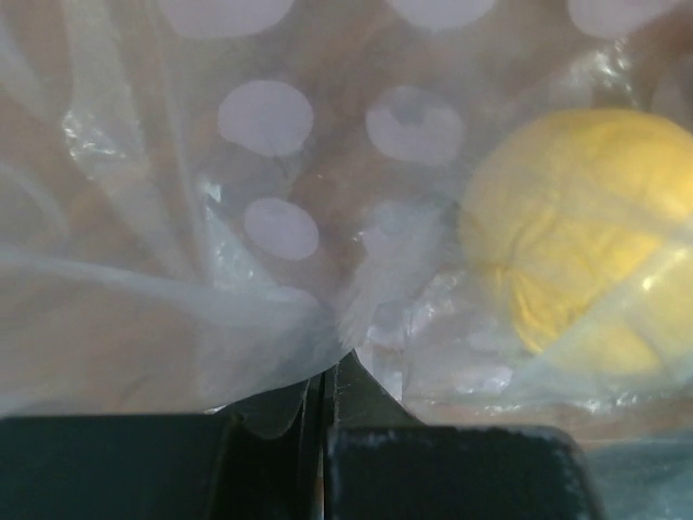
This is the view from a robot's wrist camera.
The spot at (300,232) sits 15 centimeters from the camera.
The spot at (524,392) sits 18 centimeters from the camera.
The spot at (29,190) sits 14 centimeters from the camera.
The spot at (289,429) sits 7 centimeters from the camera.
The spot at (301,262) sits 16 centimeters from the camera.
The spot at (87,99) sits 12 centimeters from the camera.
